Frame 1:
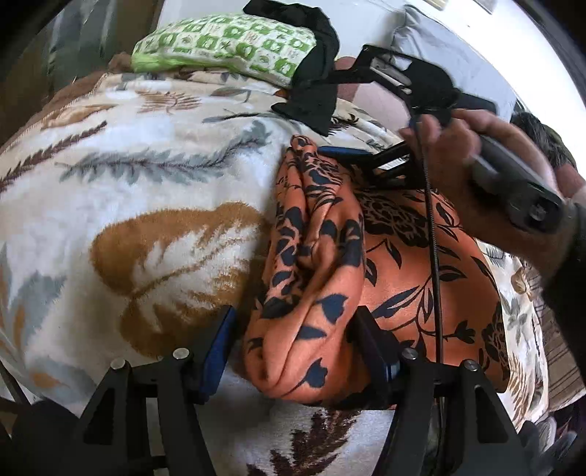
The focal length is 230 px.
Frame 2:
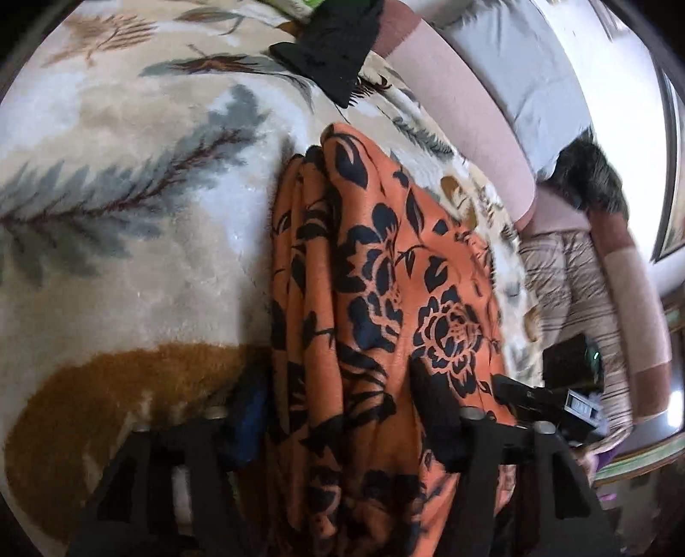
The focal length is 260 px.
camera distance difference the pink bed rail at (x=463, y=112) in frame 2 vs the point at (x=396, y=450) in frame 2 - 36.4 cm
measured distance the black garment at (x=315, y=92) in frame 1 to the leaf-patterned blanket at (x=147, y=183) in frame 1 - 40.2 cm
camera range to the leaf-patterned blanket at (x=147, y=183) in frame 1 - 15.6 cm
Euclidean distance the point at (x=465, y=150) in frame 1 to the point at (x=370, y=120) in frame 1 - 53.9 cm
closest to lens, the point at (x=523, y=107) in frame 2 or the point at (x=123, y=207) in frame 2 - the point at (x=123, y=207) in frame 2
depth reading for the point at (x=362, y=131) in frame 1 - 47.2 cm
